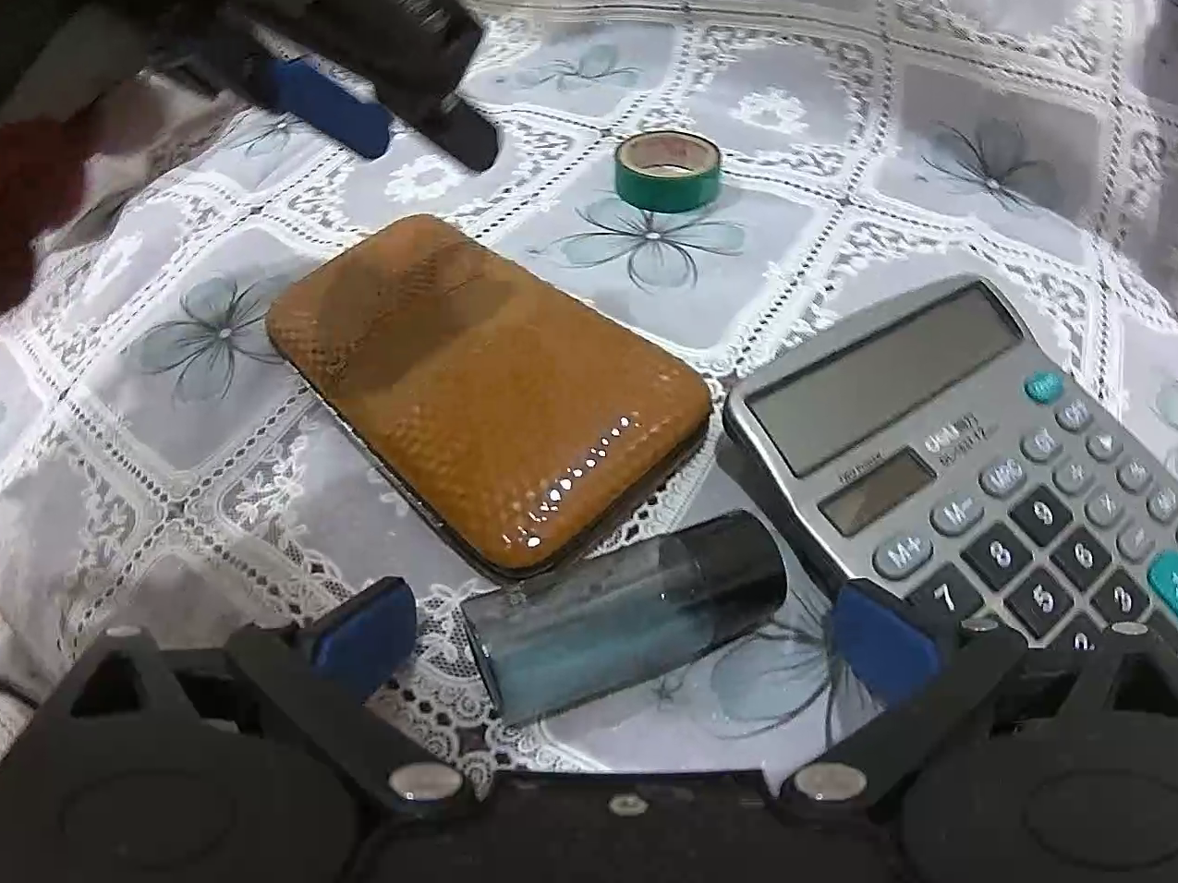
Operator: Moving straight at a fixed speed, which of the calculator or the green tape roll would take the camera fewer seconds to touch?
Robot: the calculator
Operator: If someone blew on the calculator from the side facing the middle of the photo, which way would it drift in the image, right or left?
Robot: right
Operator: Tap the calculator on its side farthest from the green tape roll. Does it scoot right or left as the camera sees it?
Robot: left
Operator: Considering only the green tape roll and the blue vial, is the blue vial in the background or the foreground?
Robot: the foreground
